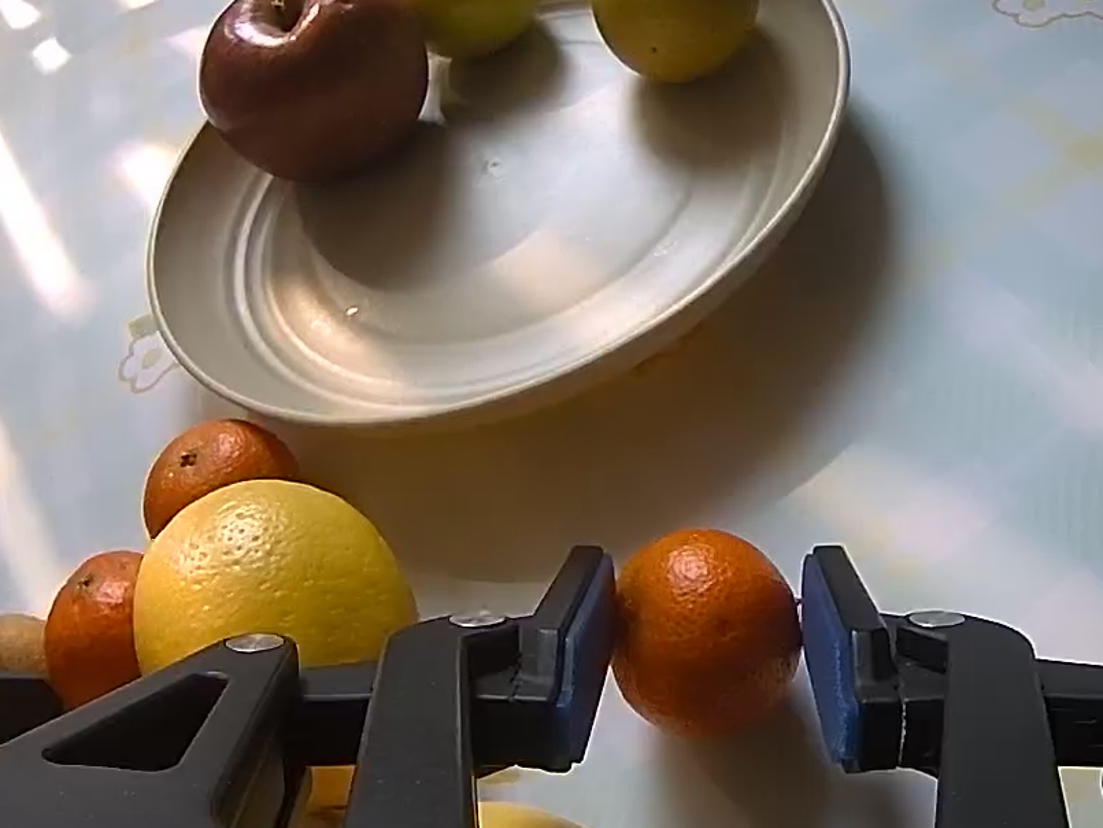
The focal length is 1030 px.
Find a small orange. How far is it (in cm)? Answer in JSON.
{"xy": [704, 661], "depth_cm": 13.5}
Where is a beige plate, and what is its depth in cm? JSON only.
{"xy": [567, 210], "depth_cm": 26.3}
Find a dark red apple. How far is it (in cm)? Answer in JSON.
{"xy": [317, 61], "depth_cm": 25.1}
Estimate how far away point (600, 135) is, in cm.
27.9
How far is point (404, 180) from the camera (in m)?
0.29
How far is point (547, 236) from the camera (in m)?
0.26
